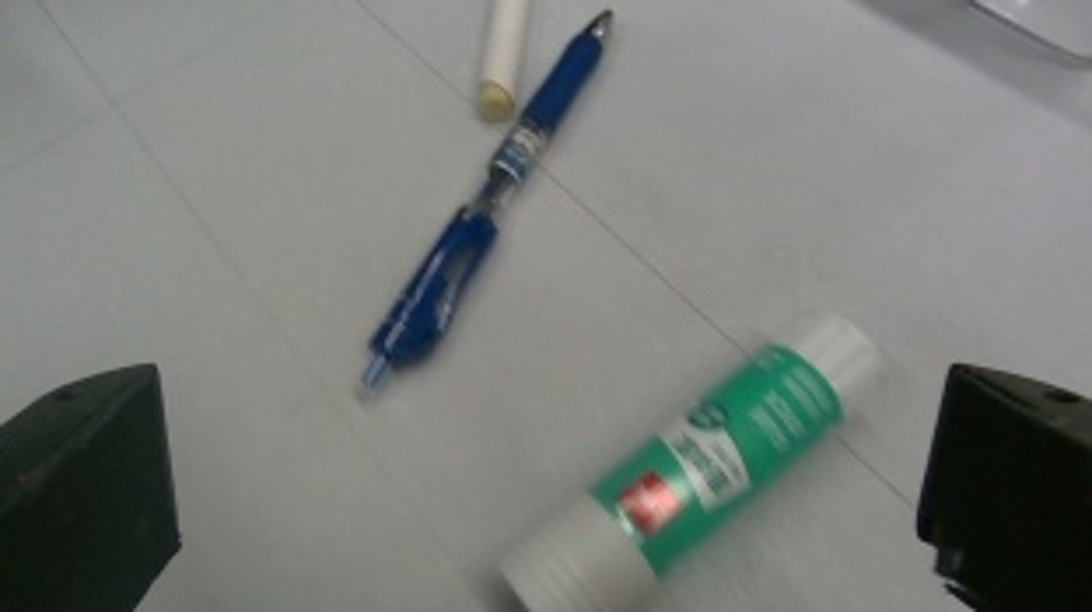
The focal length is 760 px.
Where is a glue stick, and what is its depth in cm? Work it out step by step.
Position in the image: (687, 473)
Edge pixels: (654, 438), (722, 522)
Size in pixels = √((722 - 654)² + (522 - 438)²) = 108 px
True size ≈ 2.3 cm
Distance = focal length · true size / size in pixels = 760 · 2.3 / 108 = 16.2 cm
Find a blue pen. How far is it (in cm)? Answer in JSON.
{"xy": [484, 211], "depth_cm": 21.7}
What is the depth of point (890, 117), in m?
0.225
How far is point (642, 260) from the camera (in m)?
0.214
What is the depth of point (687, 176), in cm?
22.4
